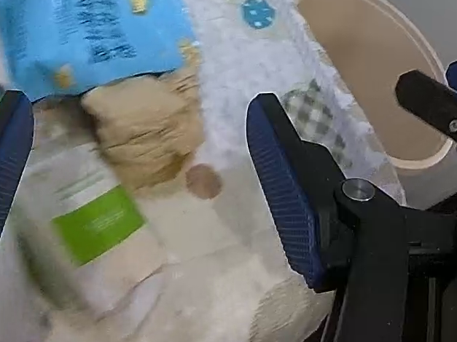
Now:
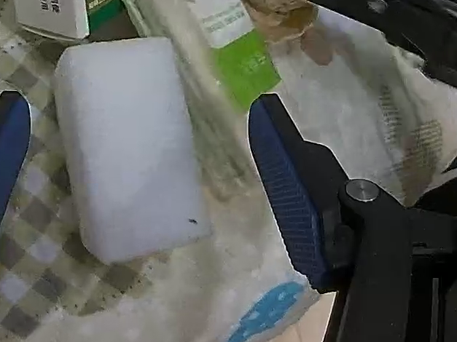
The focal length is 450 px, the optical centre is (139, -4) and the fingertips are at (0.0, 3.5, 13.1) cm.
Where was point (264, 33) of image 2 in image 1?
[133, 184]
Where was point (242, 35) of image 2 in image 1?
[95, 198]
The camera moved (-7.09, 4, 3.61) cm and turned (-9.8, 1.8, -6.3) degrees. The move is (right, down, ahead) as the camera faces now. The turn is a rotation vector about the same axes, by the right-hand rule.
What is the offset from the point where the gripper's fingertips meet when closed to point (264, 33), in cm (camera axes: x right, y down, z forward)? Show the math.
Match in image 1: (133, 184)
Lens distortion: large, but it mostly cancels out here
Corrected for the turn = (133, 184) rotated by (9.8, -1.8, 6.3) degrees = (104, 97)
Shift in x = 104 - 264 = -160 px
Pixels from centre = 104 - 139 = -35 px
Depth = (focal length * move right - pixels from centre * move ahead) / shift = (450 * (-7.09) - (-35) * 3.61) / (-160) = (-3190.5 - (-126.35)) / (-160) = -3064.15 / (-160) = 19.2 cm
Right of the camera: about 5.5 cm
Down from the camera: about 1.6 cm
From the fingertips = (right, down, depth) - fingertips = (5.5, 1.6, 19.2) - (0.0, 3.5, 13.1) = (5.5, -1.9, 6.1) cm
Between the fingers? no
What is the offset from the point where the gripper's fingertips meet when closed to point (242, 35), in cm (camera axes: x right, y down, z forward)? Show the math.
Match in image 1: (95, 198)
Lens distortion: large, but it mostly cancels out here
Corrected for the turn = (95, 198) rotated by (9.8, -1.8, 6.3) degrees = (67, 106)
Shift in x = 67 - 242 = -175 px
Pixels from centre = 67 - 139 = -72 px
Depth = (focal length * move right - pixels from centre * move ahead) / shift = (450 * (-7.09) - (-72) * 3.61) / (-175) = (-3190.5 - (-259.92)) / (-175) = -2930.58 / (-175) = 16.7 cm
Right of the camera = (x - centre x) * depth / focal length = (242 - 139) * 16.7 / 450 = 3.8 cm
Down from the camera = (y - centre y) * depth / focal length = (35 - (-4)) * 16.7 / 450 = 1.4 cm
From the fingertips = (right, down, depth) - fingertips = (3.8, 1.4, 16.7) - (0.0, 3.5, 13.1) = (3.8, -2.1, 3.6) cm
Between the fingers? no
